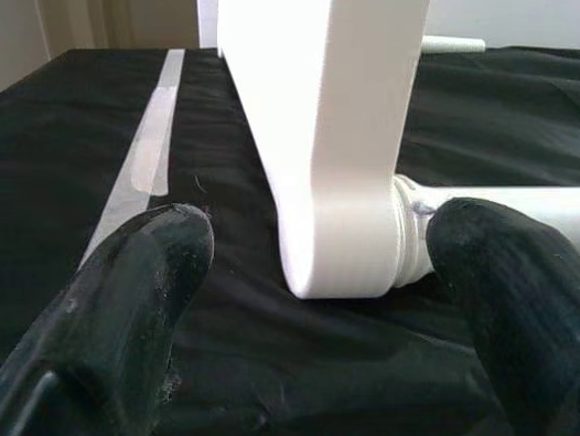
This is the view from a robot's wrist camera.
Measured from the camera, is point (x=496, y=375) farther than point (x=408, y=54)?
[1] No
[2] Yes

1

What's the depth to point (x=554, y=403)?
[1] 4.2 cm
[2] 2.8 cm
[3] 6.3 cm
[4] 9.6 cm

3

What distance is there between point (x=482, y=327) and point (x=556, y=275)?
[1] 2.9 cm
[2] 1.8 cm

2

Guess how far point (x=556, y=275) is from the lens.
[1] 14.4 cm
[2] 6.6 cm
[3] 3.0 cm

2

Is point (x=482, y=327) more than 3.3 cm from where the picture was taken?
[1] Yes
[2] No

1

Guess how far point (x=559, y=296) is from the lens.
[1] 17.5 cm
[2] 6.4 cm
[3] 10.6 cm
[4] 28.8 cm

2

